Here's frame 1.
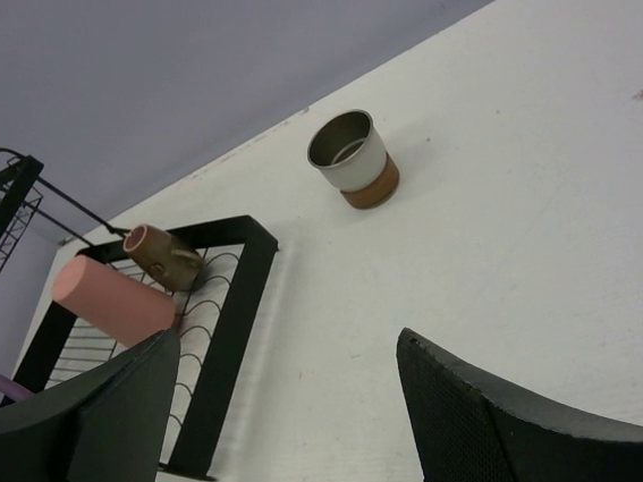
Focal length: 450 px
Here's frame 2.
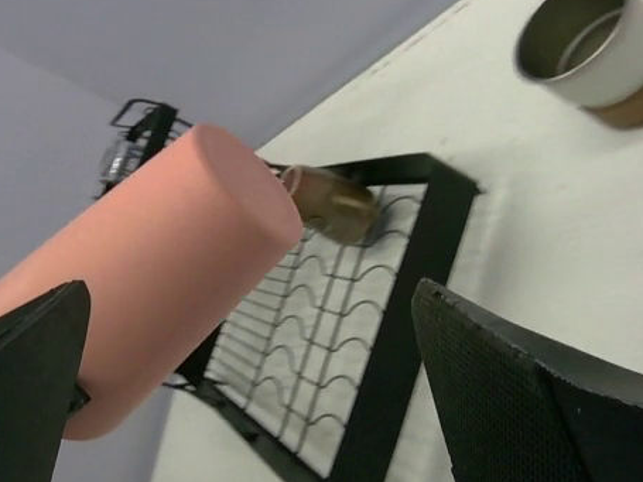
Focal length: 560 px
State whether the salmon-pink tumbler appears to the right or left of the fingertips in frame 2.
Left.
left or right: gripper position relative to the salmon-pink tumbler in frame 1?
Right.
